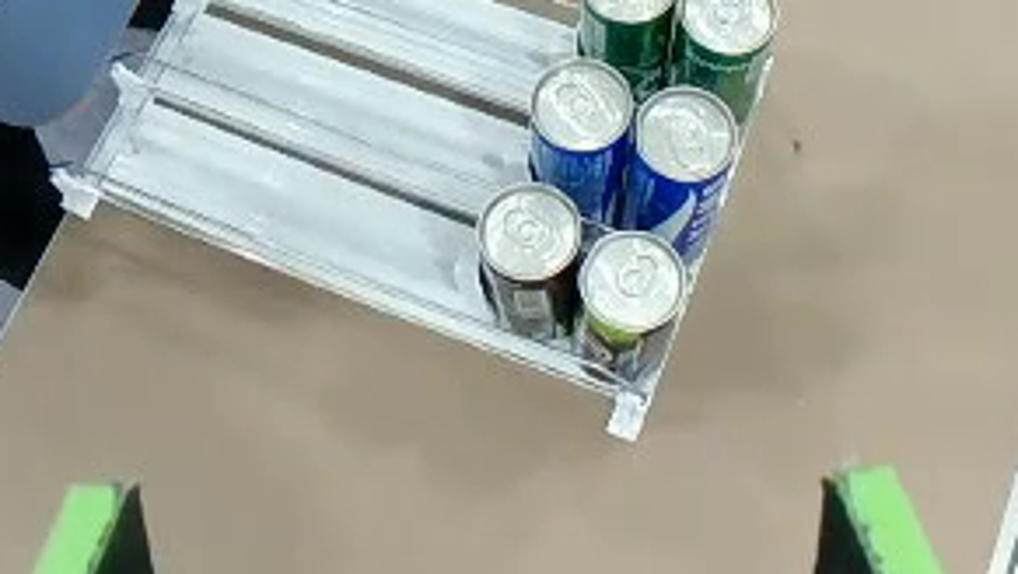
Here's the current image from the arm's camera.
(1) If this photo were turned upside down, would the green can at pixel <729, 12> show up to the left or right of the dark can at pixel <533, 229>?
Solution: left
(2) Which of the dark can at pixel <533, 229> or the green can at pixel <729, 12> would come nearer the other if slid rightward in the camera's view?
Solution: the dark can
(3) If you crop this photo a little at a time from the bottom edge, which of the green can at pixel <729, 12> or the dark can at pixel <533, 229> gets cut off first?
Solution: the dark can
